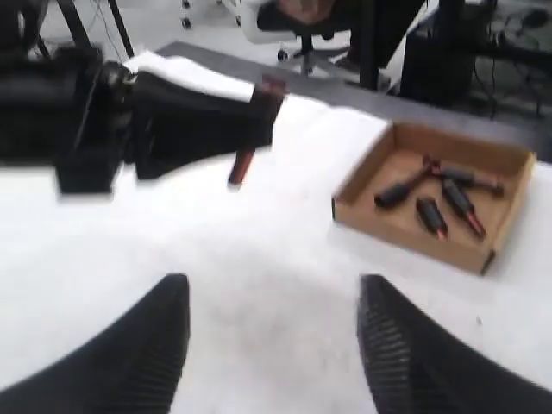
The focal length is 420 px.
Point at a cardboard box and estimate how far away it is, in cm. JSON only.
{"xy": [395, 155], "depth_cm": 51.4}
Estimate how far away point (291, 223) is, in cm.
45.1
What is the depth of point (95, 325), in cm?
38.4
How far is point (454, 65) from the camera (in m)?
1.69
